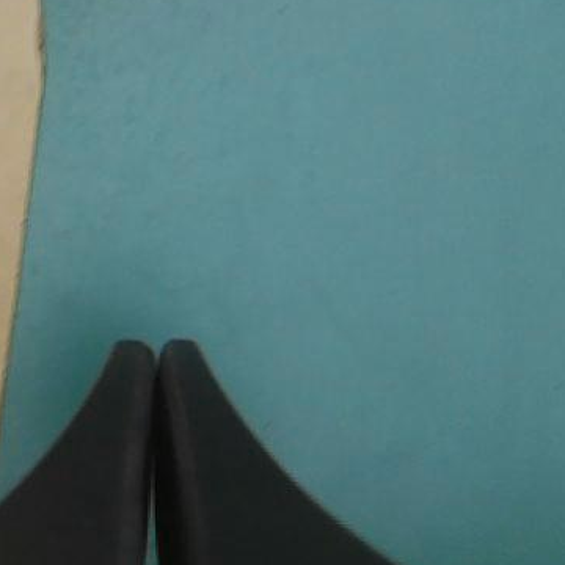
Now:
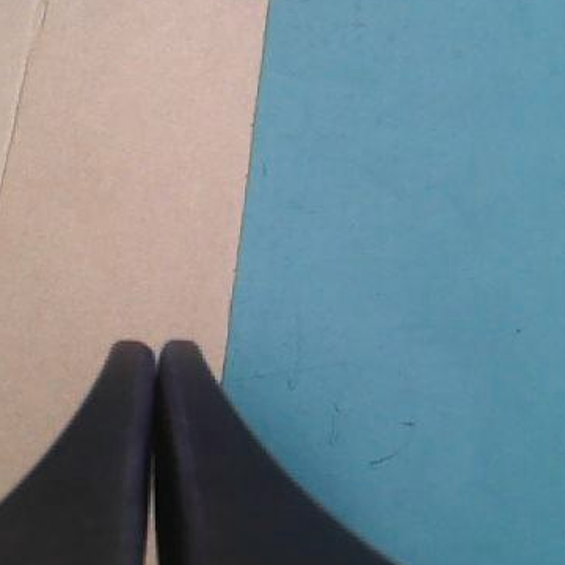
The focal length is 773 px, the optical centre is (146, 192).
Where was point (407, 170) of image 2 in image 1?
[166, 268]
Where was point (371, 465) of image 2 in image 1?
hidden
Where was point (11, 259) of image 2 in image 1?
out of view
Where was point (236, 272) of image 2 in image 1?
[1, 373]
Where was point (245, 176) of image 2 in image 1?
[13, 275]
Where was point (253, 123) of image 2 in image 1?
[23, 219]
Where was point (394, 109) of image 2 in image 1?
[158, 206]
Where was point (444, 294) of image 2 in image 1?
hidden
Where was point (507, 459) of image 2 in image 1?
hidden
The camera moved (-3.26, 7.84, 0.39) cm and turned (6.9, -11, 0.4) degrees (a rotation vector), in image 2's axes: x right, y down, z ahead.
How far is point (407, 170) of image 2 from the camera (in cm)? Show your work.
Same point in image 1: (166, 268)
Lens distortion: small
Without the rotation = (166, 268) rotated by (-6.9, 11, -0.4) degrees = (320, 366)
Parallax in y = 366 - 170 = 196 px
Pixels from centre = 366 - 192 = 174 px
Depth = (focal length * move down - pixels from centre * move ahead) / parallax = (773 * 7.84 - 174 * 0.39) / 196 = (6060.32 - 67.86) / 196 = 5992.46 / 196 = 30.6 cm
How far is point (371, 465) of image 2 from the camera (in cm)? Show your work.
Same point in image 1: hidden, so can't triangulate
Depth ~ 27.6 cm
